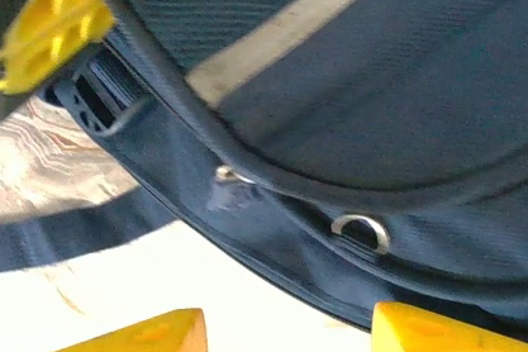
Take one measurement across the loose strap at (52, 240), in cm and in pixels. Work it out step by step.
Physical span ≈ 2.4 cm
Opposite edges: (47, 215), (58, 262)
Span in the image = sqrt((58 - 47)^2 + (262 - 215)^2) = 48 px
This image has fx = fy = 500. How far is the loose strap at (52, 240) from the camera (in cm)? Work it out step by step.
Depth = focal length * physical span / span in the image = 500 * 2.4 / 48 = 25.0 cm
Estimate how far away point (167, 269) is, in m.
0.24
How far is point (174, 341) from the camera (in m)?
0.08
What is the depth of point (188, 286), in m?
0.24
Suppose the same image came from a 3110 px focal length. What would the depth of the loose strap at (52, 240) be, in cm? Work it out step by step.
Depth = focal length * physical span / span in the image = 3110 * 2.4 / 48 = 155.5 cm
